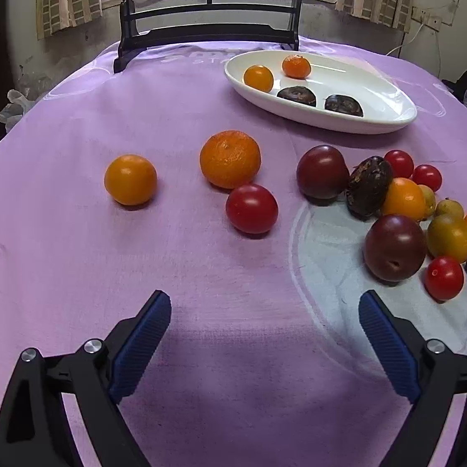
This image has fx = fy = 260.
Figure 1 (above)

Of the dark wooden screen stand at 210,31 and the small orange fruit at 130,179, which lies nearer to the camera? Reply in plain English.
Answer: The small orange fruit is nearer the lens.
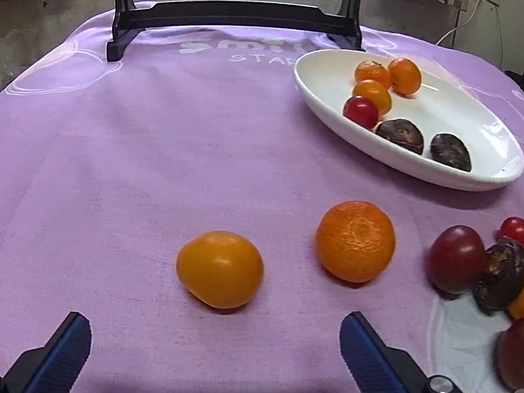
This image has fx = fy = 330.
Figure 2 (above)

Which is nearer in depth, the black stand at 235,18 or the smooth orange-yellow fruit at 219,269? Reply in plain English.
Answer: That's the smooth orange-yellow fruit.
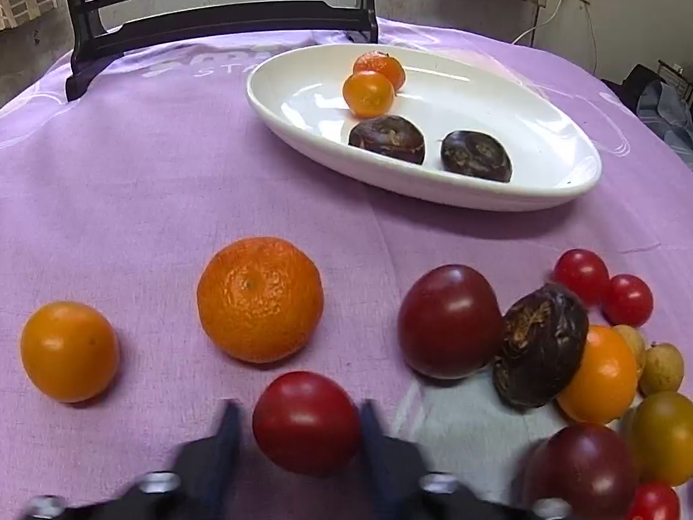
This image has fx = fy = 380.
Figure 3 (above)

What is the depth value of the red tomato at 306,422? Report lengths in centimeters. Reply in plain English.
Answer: Somewhere near 10 centimetres.
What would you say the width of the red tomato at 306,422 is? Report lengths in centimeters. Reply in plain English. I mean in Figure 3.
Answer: That'd be about 3 centimetres.
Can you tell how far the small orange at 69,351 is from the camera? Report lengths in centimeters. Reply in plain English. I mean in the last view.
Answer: Approximately 11 centimetres.
